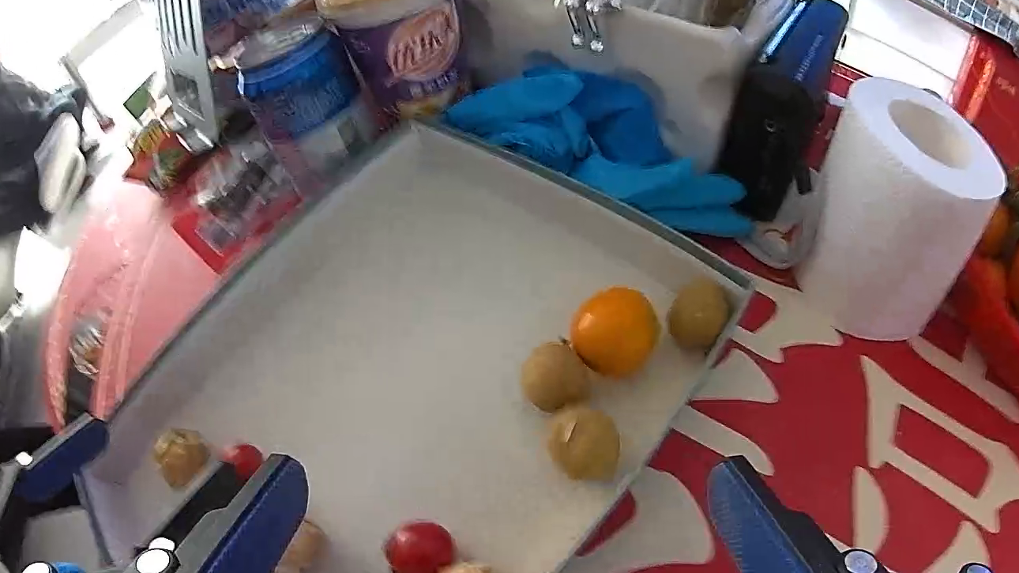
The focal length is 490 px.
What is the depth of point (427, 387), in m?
0.212
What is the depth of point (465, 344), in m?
0.220
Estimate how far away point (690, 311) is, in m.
0.189
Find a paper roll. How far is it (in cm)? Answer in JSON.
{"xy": [911, 179], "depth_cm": 12.1}
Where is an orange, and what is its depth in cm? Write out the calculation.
Position in the image: (613, 325)
Opposite edges: (585, 362), (647, 299)
Span in the image = sqrt((647 - 585)^2 + (362 - 299)^2) = 88 px
True span ≈ 3.5 cm
Distance from the camera = focal length * true span / span in the image = 490 * 3.5 / 88 = 19.5 cm
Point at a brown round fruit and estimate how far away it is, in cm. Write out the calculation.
Position in the image: (582, 442)
Opposite edges: (583, 405), (583, 479)
Span in the image = 479 - 405 = 74 px
True span ≈ 2.7 cm
Distance from the camera = focal length * true span / span in the image = 490 * 2.7 / 74 = 17.9 cm
